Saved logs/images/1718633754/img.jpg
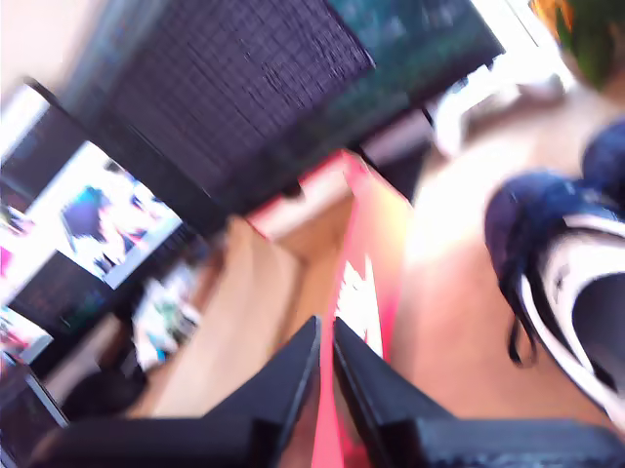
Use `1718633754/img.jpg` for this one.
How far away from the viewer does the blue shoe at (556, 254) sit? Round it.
0.25 m
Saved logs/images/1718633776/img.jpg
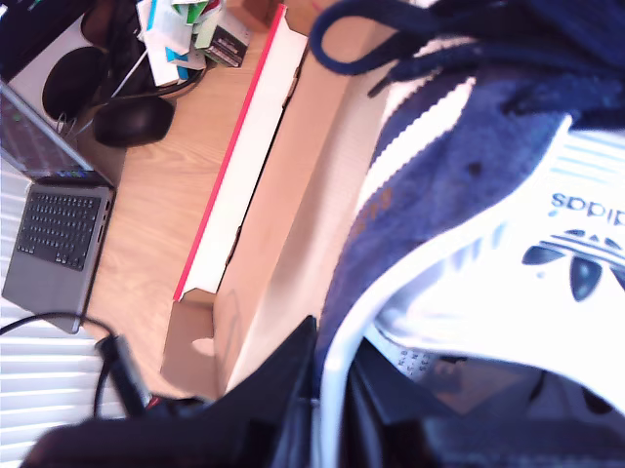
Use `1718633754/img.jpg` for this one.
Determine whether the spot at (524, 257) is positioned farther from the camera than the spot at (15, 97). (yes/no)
No
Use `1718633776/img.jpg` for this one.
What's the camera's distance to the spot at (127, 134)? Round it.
0.64 m
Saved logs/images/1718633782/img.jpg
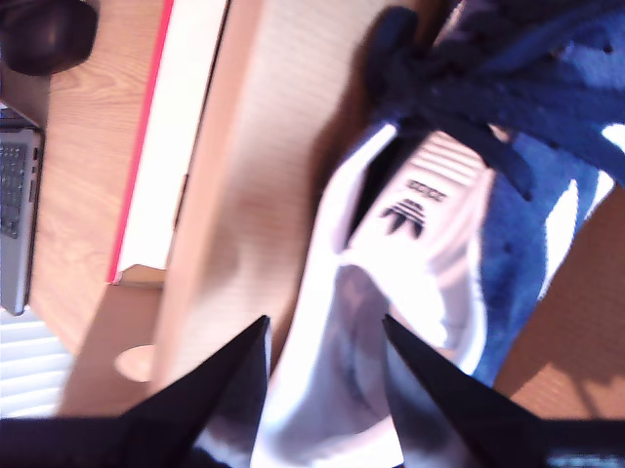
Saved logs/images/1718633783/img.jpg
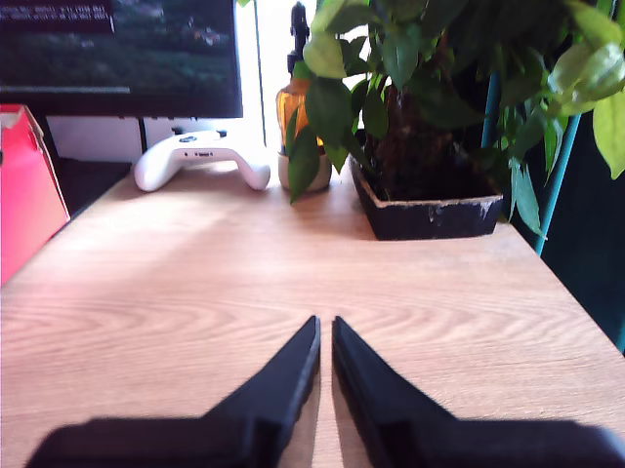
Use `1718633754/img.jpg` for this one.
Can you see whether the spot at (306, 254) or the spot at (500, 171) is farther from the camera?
The spot at (306, 254)
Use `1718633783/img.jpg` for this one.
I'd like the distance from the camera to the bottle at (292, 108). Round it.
0.45 m
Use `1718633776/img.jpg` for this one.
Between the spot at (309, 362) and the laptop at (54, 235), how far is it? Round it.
0.80 m
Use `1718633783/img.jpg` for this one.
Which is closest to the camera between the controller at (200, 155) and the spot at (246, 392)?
The spot at (246, 392)
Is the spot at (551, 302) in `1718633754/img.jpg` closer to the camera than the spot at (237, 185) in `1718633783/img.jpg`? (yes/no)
Yes
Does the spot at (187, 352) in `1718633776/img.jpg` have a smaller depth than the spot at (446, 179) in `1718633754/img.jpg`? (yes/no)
Yes
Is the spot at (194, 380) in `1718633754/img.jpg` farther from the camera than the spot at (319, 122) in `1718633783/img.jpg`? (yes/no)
Yes
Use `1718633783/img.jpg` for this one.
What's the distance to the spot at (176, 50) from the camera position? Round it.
0.37 m
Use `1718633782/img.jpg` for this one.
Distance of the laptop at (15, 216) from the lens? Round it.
0.55 m
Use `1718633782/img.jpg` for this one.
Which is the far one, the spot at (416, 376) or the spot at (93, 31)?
The spot at (93, 31)
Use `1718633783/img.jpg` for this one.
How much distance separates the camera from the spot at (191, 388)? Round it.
0.27 m
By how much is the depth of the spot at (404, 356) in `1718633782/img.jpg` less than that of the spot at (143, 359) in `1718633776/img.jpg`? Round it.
0.45 m
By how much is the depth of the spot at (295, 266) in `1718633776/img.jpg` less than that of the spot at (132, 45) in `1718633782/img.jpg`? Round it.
0.11 m
